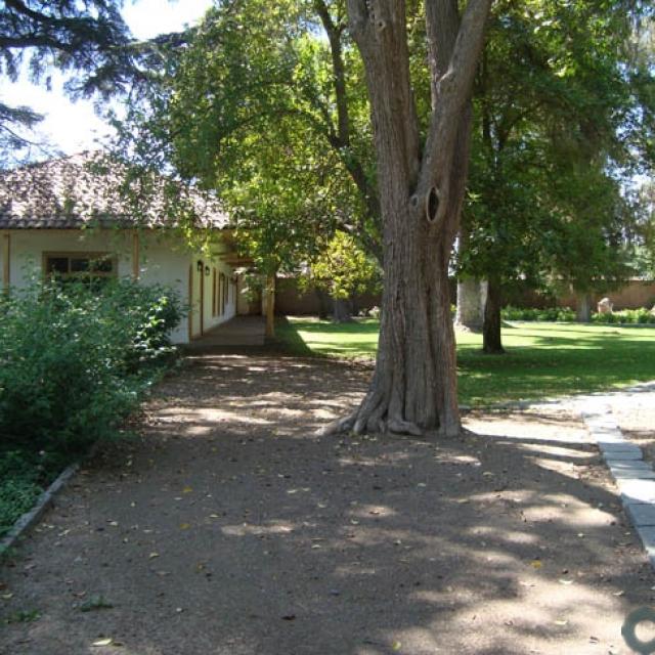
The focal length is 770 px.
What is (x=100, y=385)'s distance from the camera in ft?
21.9

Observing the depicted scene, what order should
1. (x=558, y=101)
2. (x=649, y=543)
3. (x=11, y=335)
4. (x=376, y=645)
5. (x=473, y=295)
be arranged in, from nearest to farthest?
(x=376, y=645) → (x=649, y=543) → (x=11, y=335) → (x=558, y=101) → (x=473, y=295)

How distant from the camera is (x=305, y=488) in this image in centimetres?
611

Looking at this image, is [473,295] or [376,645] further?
[473,295]

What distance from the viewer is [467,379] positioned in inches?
574

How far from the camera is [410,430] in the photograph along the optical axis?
26.2 ft

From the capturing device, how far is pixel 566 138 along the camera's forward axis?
15125mm

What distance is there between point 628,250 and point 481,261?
16.3 metres

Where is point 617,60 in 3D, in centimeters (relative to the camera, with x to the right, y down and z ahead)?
(604, -555, 1602)

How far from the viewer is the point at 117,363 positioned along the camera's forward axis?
710 cm

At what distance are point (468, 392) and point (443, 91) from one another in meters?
6.04

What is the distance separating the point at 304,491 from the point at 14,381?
2459 mm

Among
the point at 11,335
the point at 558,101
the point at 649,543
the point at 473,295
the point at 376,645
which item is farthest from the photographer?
the point at 473,295

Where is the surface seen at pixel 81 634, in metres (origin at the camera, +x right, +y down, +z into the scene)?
(-1.12, 1.40, 3.51)

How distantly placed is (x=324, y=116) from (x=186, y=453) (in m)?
8.51

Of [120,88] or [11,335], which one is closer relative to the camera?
[11,335]

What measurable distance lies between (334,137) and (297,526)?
10.4m

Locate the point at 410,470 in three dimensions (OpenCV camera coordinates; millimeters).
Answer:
(727, 1245, 6707)

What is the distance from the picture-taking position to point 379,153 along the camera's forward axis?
8.07m

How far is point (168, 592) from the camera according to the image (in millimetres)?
4031

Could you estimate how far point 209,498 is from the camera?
5809 mm

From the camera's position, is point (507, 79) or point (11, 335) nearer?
point (11, 335)

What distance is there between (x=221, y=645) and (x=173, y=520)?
6.47ft
